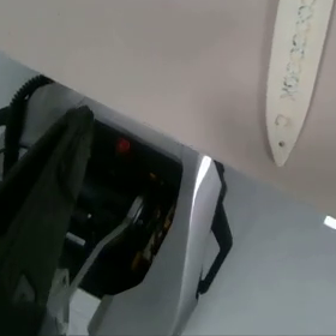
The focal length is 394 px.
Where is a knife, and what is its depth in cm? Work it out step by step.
Location: (295, 56)
Edges: (274, 32), (325, 42)
Apparent span = √((325 − 274)² + (42 − 32)²) = 52 px
Actual span ≈ 2.6 cm
Distance = focal length × actual span ÷ apparent span = 394 × 2.6 ÷ 52 = 19.7 cm
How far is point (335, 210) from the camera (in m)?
0.214
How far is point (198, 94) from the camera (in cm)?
20.4
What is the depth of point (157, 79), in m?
0.204
